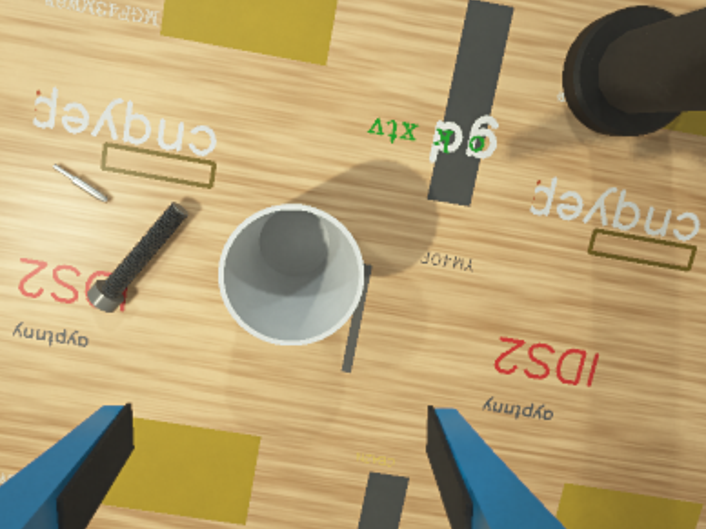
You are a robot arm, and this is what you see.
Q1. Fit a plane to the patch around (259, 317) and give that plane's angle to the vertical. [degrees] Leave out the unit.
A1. 7

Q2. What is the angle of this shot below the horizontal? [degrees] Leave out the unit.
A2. 75

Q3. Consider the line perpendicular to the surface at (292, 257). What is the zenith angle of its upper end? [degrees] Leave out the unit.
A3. 0

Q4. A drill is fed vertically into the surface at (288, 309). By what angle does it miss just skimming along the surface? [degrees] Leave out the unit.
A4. 7

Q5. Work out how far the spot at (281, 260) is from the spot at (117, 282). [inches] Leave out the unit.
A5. 4.8

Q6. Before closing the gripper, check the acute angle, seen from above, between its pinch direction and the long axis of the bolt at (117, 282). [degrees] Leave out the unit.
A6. 49

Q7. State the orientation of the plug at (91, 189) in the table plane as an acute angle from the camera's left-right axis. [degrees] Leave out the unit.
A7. 36

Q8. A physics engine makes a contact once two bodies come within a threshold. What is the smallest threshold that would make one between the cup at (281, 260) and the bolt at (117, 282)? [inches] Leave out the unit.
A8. 1.9

